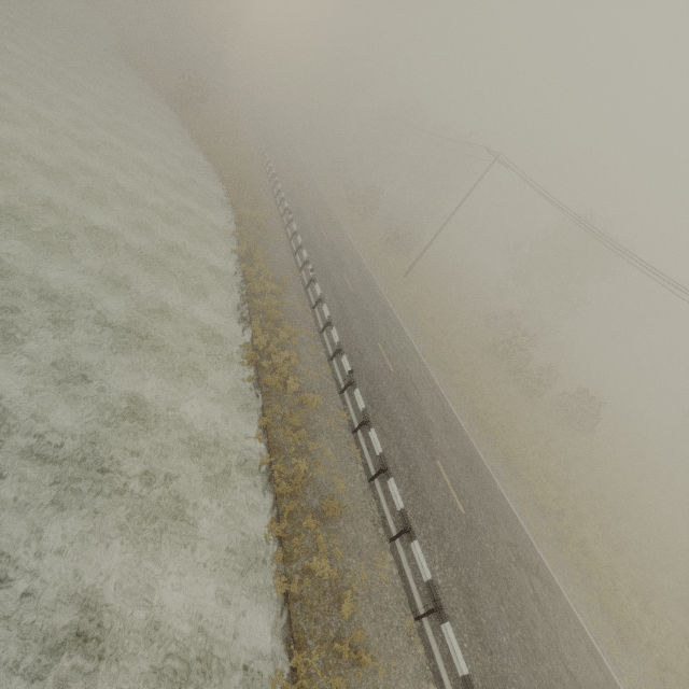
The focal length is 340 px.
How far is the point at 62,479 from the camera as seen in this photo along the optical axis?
27.0ft

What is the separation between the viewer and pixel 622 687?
37.1 feet

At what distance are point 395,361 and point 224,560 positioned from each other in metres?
12.9

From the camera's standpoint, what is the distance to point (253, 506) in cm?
1000

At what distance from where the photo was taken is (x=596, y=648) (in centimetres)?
1189

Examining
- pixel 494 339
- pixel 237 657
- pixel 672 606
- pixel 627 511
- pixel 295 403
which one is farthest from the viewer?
pixel 494 339

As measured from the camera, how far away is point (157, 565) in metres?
7.97

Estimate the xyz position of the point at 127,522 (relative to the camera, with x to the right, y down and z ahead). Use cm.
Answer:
(-520, 427, 827)

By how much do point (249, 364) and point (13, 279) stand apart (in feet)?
26.8

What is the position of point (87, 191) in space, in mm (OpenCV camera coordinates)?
(-13020, -7779, 17469)

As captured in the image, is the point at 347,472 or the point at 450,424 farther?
the point at 450,424

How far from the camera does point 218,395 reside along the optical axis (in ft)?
40.5

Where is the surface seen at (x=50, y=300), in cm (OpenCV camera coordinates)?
(-992, -147, 1160)

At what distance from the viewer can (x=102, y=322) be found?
39.6ft

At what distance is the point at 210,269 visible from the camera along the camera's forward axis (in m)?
17.8

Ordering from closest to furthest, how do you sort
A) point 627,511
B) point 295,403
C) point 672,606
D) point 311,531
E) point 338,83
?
point 311,531, point 295,403, point 672,606, point 627,511, point 338,83

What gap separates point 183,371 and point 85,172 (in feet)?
47.9

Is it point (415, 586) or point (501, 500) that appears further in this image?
point (501, 500)

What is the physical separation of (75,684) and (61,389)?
22.2 ft

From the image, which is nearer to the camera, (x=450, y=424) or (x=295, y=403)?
(x=295, y=403)
